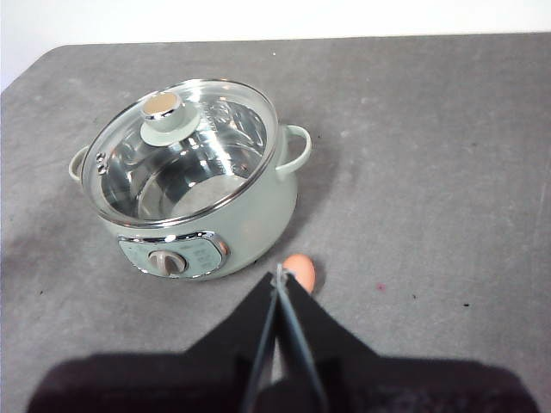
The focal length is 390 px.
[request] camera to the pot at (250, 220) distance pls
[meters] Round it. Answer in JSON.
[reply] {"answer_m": 0.42}
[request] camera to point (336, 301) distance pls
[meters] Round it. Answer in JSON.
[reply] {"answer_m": 0.44}
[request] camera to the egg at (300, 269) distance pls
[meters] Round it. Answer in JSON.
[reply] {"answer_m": 0.44}
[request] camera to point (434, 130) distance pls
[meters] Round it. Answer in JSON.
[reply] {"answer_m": 0.57}
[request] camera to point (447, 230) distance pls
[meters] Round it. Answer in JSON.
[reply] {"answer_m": 0.47}
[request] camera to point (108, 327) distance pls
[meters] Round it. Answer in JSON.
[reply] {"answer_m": 0.48}
